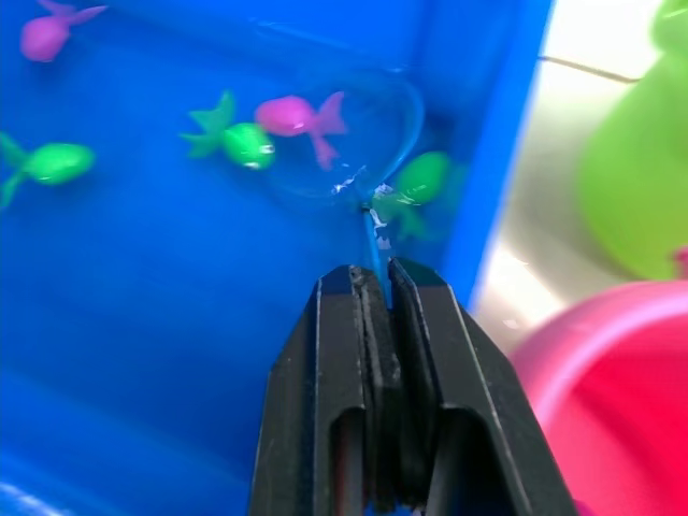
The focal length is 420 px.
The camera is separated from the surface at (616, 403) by 15.2 cm.
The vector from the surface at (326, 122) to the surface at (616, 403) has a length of 15.6 cm.
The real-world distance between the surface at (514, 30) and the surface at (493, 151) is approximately 4.6 cm.
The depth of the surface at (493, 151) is 11.5 cm.
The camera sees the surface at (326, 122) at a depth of 17.6 cm.
